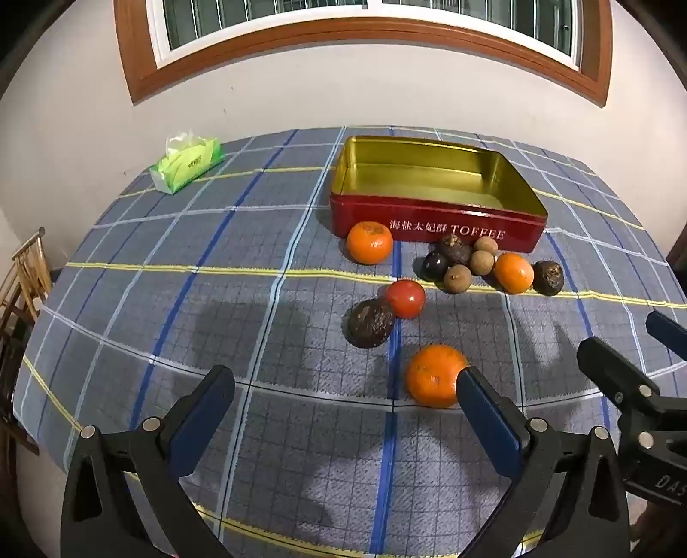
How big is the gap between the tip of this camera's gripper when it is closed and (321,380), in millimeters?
58

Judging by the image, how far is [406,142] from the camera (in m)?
0.330

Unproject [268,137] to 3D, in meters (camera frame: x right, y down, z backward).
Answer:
(-0.171, -0.342, -0.504)

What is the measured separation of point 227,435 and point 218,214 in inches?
10.99

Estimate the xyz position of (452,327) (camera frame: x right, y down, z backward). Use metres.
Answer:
(0.086, 0.029, -0.195)

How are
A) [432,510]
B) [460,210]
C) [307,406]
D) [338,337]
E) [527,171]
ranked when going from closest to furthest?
[432,510] → [307,406] → [338,337] → [460,210] → [527,171]

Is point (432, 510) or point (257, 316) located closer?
point (432, 510)

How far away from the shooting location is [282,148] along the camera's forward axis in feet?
1.480

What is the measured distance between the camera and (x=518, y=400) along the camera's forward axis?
0.154m

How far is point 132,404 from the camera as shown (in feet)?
0.529

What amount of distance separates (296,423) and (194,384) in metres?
0.091

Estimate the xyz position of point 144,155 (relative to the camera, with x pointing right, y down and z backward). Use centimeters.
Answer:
(-70.8, -48.1, -64.4)

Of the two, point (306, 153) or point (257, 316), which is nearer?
point (257, 316)

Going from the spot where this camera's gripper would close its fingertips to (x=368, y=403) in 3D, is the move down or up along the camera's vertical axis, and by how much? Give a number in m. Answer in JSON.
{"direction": "down", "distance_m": 0.041}

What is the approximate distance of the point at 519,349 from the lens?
0.179 metres

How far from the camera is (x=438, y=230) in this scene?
0.241m

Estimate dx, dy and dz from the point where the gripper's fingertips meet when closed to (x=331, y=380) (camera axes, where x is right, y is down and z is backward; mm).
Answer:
(-9, 28, -47)

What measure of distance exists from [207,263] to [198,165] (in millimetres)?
277

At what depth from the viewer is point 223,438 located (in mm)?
151

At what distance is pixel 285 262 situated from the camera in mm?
251

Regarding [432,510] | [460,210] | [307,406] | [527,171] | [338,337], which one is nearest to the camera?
[432,510]

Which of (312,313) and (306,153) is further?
(306,153)

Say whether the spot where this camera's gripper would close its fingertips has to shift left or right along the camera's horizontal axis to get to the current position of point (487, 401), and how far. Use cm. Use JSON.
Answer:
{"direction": "right", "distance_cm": 5.1}

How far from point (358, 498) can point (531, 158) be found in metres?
0.669

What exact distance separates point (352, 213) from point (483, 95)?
646 mm

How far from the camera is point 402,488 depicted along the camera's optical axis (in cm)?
12.7

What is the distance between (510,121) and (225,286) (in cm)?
83.0
